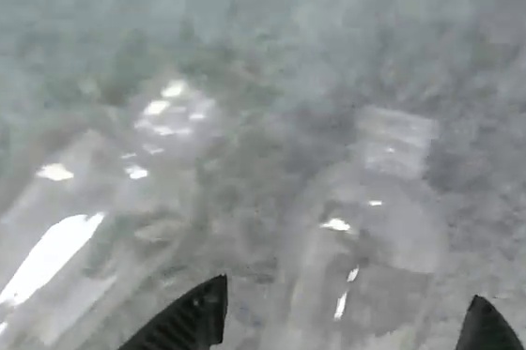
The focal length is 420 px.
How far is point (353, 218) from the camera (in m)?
0.140
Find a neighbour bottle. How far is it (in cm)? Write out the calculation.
Pixel: (82, 214)
Endpoints: (5, 173), (123, 301)
Size in pixels = sqrt((123 - 5)^2 + (301 - 173)^2) = 174 px
Physical size ≈ 5.3 cm
Depth = focal length * physical size / size in pixels = 420 * 5.3 / 174 = 12.8 cm
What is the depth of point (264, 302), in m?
0.148
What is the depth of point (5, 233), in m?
0.132
